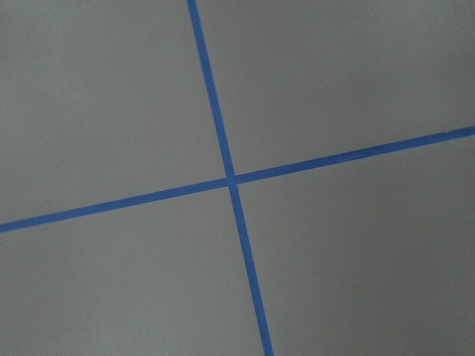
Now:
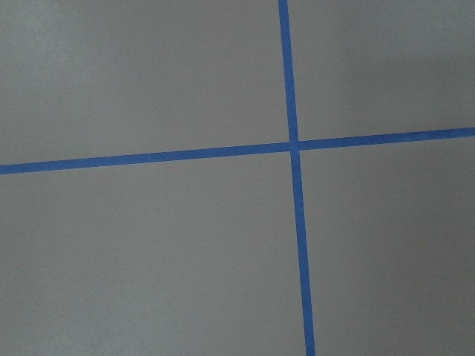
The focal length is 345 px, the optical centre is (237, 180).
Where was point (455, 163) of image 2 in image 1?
[391, 178]
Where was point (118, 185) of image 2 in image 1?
[70, 238]
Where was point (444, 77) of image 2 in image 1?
[369, 95]
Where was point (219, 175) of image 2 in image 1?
[163, 217]
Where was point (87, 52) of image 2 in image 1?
[27, 116]
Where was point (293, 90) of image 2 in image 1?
[224, 127]
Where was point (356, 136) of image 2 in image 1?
[290, 164]
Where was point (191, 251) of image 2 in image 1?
[146, 294]
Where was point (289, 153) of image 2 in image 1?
[227, 188]
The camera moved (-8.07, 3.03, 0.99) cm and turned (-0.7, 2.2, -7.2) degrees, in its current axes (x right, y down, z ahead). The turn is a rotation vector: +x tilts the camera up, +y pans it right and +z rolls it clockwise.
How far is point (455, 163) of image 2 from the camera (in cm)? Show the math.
Same point in image 1: (391, 178)
Lens distortion: small
Without the rotation = (391, 178) rotated by (0.7, -2.2, 7.2) degrees = (375, 192)
Shift in x = 375 - 455 = -80 px
Pixels from centre = 375 - 237 = 138 px
Depth = (focal length * move right - pixels from centre * move ahead) / shift = (345 * (-8.07) - 138 * 0.99) / (-80) = (-2784.15 - 136.62) / (-80) = -2920.77 / (-80) = 36.5 cm
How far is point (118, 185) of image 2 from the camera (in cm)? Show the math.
Same point in image 1: (70, 238)
Lens distortion: small
Without the rotation = (70, 238) rotated by (0.7, -2.2, 7.2) degrees = (48, 212)
Shift in x = 48 - 118 = -70 px
Pixels from centre = 48 - 237 = -189 px
Depth = (focal length * move right - pixels from centre * move ahead) / shift = (345 * (-8.07) - (-189) * 0.99) / (-70) = (-2784.15 - (-187.11)) / (-70) = -2597.04 / (-70) = 37.1 cm
